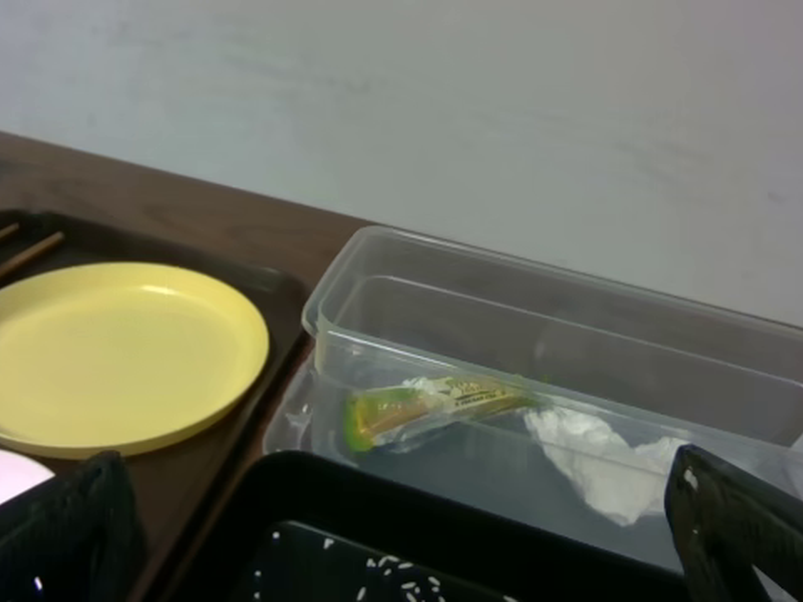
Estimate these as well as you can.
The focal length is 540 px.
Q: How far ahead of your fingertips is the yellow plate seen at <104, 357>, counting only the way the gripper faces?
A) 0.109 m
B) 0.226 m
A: B
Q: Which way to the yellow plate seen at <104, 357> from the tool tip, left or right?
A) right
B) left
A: B
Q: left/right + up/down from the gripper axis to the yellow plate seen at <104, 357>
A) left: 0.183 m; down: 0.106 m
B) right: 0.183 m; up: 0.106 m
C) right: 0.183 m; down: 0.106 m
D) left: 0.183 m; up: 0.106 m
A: A
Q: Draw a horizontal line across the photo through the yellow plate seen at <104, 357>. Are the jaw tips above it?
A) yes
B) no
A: B
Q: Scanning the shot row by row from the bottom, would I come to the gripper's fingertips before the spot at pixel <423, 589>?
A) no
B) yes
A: A
